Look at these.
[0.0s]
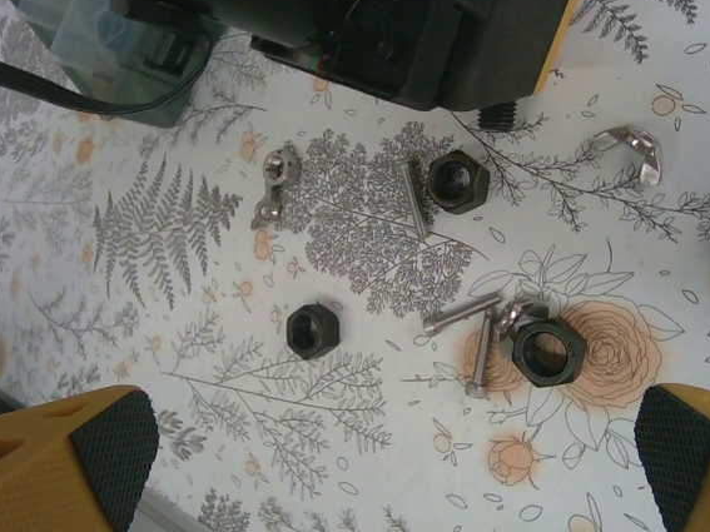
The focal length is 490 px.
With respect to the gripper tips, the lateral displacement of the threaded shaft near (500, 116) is 4.1 cm right.
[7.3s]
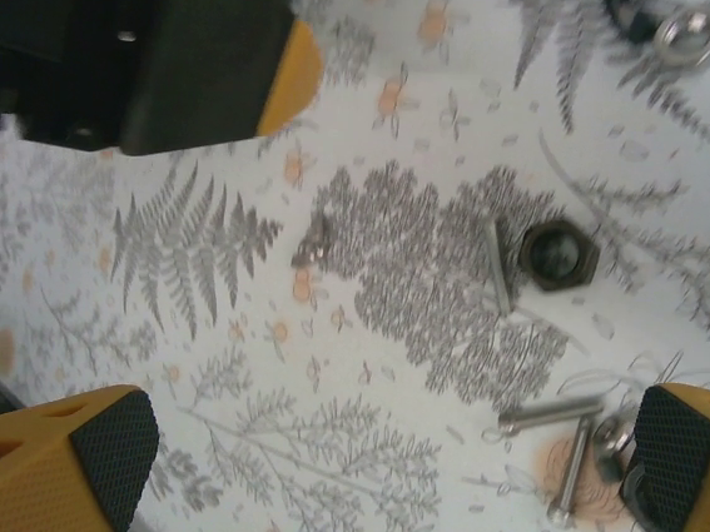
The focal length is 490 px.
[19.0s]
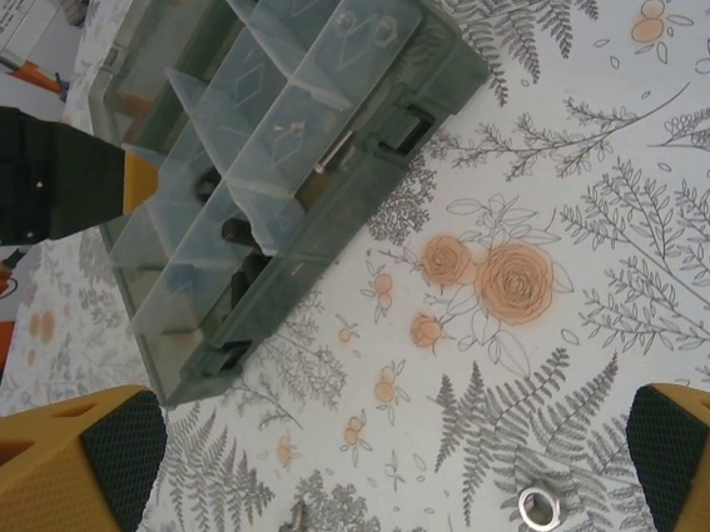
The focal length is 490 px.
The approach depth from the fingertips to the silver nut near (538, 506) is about 7.4 cm.
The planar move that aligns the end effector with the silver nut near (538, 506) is 6.4 cm right and 13.6 cm down.
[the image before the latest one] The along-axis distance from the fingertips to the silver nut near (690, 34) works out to 9.5 cm.
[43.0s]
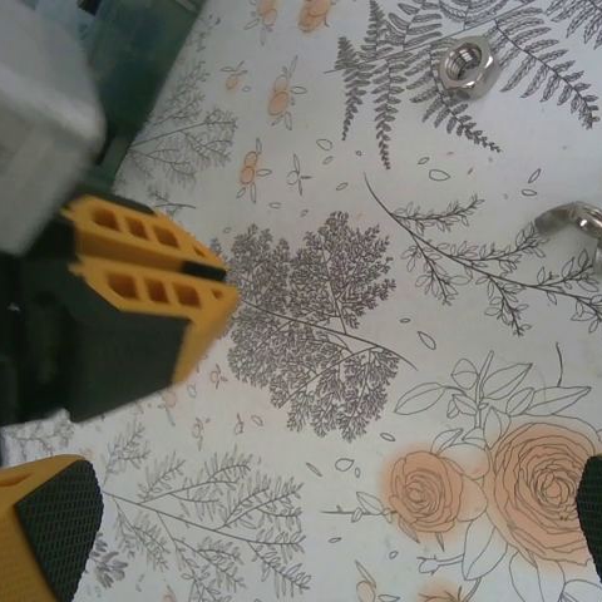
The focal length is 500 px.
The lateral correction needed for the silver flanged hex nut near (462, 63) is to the right.
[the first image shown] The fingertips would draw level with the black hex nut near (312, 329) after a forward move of 13.2 cm.
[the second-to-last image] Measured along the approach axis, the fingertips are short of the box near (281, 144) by 22.3 cm.
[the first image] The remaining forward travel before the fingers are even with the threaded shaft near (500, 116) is 12.5 cm.
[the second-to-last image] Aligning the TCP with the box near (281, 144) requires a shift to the left.
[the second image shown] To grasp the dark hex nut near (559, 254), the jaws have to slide right.
